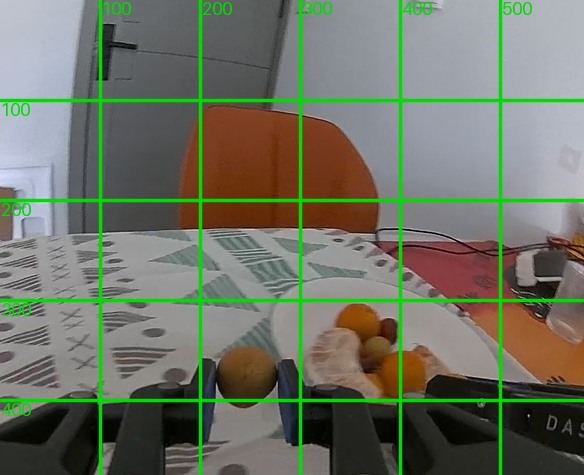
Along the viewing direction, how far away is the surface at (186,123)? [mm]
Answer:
~1640 mm
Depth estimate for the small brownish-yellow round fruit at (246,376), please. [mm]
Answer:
~132 mm
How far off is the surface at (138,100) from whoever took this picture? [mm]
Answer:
~1490 mm
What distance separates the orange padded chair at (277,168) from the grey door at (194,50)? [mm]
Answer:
~986 mm
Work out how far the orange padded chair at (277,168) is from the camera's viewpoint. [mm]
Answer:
~879 mm
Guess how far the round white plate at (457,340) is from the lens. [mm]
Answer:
~355 mm
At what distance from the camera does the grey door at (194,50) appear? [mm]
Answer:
~1529 mm
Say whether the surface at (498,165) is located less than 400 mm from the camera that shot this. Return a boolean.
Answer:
false
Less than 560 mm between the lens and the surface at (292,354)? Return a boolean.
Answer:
true
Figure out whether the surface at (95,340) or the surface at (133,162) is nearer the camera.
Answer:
the surface at (95,340)
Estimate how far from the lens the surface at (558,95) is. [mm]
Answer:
~741 mm
